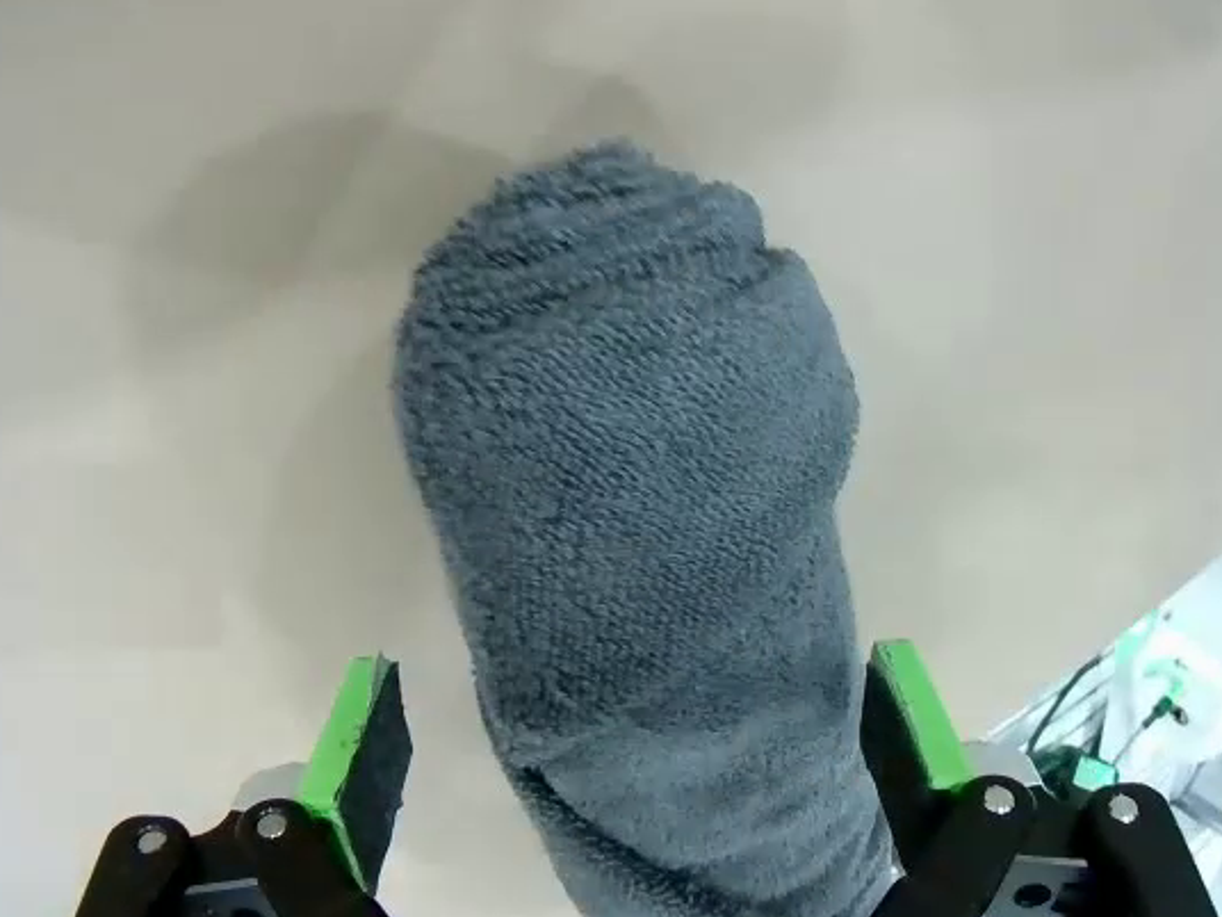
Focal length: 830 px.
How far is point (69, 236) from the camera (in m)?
0.135
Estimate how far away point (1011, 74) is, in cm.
20.4
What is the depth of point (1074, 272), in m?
0.231
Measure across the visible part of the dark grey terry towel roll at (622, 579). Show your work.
Actual span ≈ 6.1 cm
Edges: (464, 626), (832, 519)
Span in the image = √((832 − 464)² + (626 − 519)²) = 383 px
